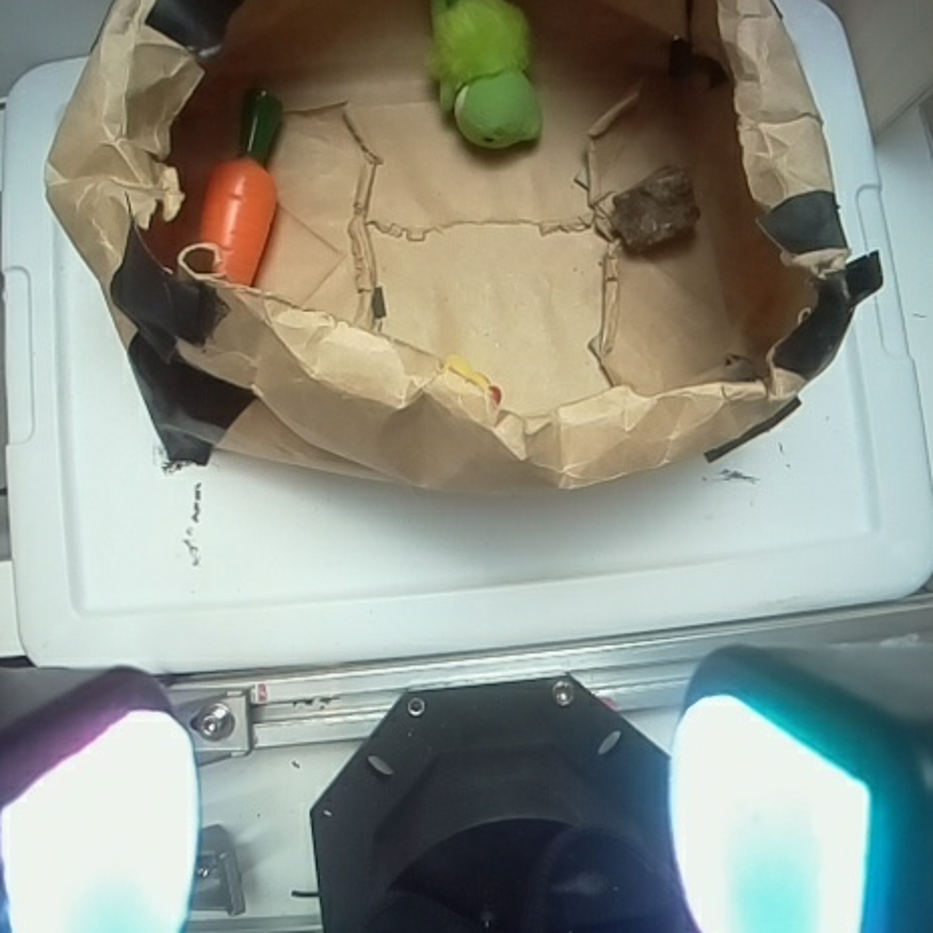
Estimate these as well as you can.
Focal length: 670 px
If the image is turned a quarter turn clockwise, does the small dark brown-grey rock seen at (658, 210) end up lower or higher than the fuzzy green plush toy seen at (485, 73)? Answer in JSON. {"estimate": "lower"}
In image pixels, stepping by dx = x of the fuzzy green plush toy seen at (485, 73) minus x of the small dark brown-grey rock seen at (658, 210) moves you which way, left or right? Answer in JSON. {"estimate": "left"}
